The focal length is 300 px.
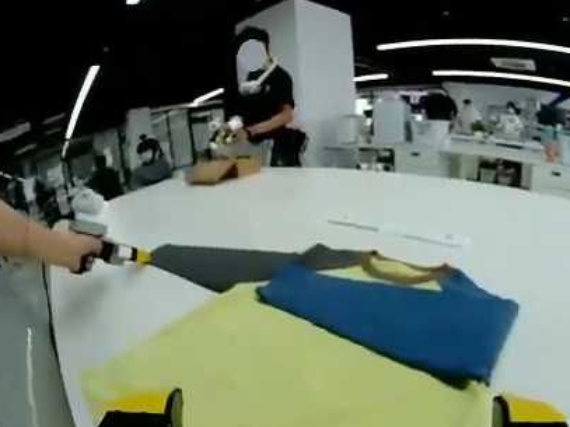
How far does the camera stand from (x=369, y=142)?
2.679m

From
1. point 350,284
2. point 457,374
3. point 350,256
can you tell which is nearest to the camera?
point 457,374

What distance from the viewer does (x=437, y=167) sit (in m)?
2.196

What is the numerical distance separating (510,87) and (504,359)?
21.059 ft

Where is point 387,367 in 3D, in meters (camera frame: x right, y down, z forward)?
(0.087, 0.134, 0.224)

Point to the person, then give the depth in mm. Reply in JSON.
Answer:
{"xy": [261, 94], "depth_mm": 1653}

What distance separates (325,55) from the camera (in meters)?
3.129

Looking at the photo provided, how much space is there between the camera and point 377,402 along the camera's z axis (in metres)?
0.191

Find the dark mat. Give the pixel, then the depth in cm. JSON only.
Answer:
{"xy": [226, 265], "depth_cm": 48.5}

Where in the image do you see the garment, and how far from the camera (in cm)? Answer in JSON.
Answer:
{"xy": [317, 402], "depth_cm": 20.4}

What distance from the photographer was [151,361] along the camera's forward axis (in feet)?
0.909

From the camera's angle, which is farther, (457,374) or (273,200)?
(273,200)

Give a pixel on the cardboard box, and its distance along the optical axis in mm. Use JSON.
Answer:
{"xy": [219, 170], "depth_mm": 1381}

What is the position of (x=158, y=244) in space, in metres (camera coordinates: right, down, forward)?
(-0.300, 0.063, 0.657)

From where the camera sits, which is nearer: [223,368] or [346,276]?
[223,368]

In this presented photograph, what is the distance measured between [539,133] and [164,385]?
5.822m

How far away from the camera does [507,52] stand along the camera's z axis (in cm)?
380.5

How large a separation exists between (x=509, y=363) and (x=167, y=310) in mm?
417

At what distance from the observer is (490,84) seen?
454.4 centimetres

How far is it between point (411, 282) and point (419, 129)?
2329mm

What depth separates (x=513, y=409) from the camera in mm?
65
